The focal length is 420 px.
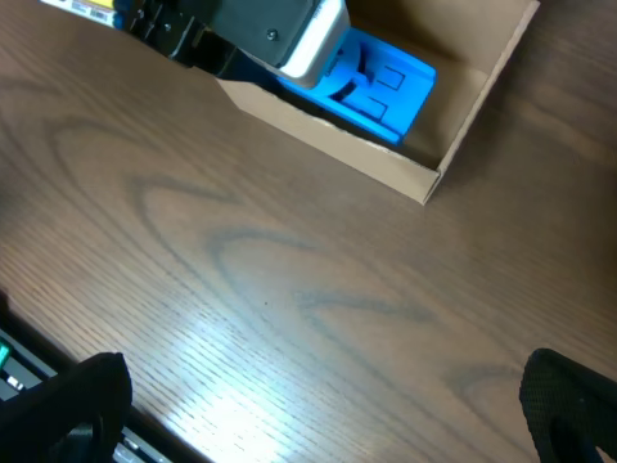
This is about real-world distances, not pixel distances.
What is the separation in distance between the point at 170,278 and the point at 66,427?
0.312 m

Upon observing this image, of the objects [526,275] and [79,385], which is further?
[526,275]

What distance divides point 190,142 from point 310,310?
19.1 centimetres

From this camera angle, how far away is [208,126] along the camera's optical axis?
392 millimetres

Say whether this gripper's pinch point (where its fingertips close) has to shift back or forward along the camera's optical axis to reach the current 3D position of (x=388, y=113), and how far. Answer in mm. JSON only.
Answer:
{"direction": "forward", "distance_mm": 178}

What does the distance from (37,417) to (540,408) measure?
0.310 ft

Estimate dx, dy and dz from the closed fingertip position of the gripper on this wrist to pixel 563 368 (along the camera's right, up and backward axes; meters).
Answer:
(0.047, 0.008, 0.015)

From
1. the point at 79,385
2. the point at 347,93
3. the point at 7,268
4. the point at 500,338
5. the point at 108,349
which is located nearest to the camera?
the point at 79,385

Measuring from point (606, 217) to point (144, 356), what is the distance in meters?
0.407

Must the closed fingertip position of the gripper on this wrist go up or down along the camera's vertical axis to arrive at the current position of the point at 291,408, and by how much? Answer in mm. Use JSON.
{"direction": "down", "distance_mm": 112}

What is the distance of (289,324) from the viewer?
0.356 m

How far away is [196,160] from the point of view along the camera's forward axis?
389mm

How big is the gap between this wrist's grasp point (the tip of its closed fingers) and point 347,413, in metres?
0.271

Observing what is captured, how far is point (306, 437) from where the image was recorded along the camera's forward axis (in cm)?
34.1

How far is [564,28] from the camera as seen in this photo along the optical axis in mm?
354

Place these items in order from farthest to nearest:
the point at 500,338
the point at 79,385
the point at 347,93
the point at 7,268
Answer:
1. the point at 7,268
2. the point at 500,338
3. the point at 347,93
4. the point at 79,385

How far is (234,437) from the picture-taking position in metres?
0.350

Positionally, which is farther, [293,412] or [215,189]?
[215,189]

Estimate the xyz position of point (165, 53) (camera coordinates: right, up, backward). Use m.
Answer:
(-0.073, 0.091, -0.215)

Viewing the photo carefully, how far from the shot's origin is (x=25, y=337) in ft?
1.281

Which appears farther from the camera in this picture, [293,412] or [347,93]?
[293,412]

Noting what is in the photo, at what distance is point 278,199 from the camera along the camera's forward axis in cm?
37.2

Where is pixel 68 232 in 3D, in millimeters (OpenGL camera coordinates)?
(-226, -1, -399)

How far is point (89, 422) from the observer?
8.5 cm

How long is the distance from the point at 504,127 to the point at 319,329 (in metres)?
0.234

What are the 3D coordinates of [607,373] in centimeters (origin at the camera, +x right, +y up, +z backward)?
(23.1, -11.0, -31.3)

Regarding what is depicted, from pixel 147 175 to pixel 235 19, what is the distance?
241 millimetres
